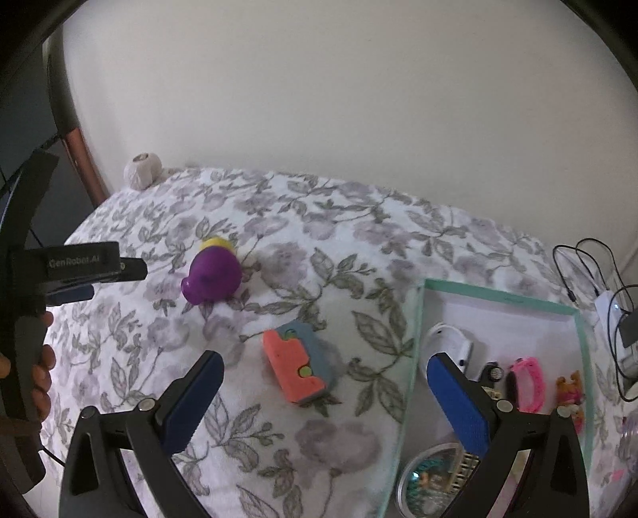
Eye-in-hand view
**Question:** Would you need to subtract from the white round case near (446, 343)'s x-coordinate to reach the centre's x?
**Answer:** Yes

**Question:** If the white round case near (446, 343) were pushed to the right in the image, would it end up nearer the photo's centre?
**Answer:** No

